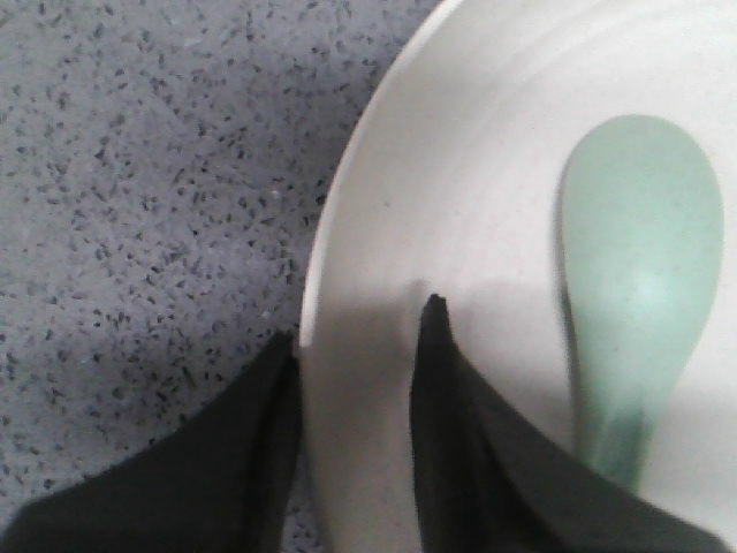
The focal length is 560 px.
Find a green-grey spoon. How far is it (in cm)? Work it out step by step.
Position in the image: (640, 206)
Edge pixels: (642, 115), (642, 461)
Span in the image = 461 − 115 = 346 px
True span ≈ 8.7 cm
Depth = focal length × true span / span in the image = 560 × 8.7 / 346 = 14.1 cm
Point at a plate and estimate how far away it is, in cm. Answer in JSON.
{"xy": [441, 206], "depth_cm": 14.1}
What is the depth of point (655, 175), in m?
0.143
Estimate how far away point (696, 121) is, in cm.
14.6
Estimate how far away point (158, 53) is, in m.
0.147
